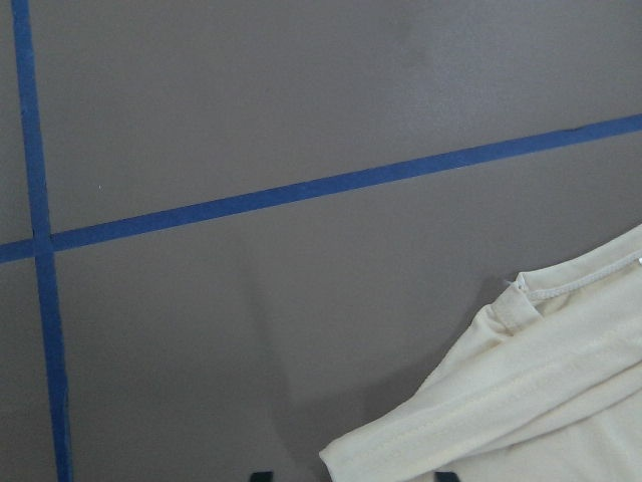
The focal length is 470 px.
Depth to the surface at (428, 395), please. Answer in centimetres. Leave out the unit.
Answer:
24
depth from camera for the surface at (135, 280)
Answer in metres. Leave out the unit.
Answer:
0.26
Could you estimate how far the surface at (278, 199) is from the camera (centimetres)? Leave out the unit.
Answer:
27
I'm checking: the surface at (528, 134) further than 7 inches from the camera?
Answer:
yes
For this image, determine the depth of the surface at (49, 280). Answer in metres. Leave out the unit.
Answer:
0.25
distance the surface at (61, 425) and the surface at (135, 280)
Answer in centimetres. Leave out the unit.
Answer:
8
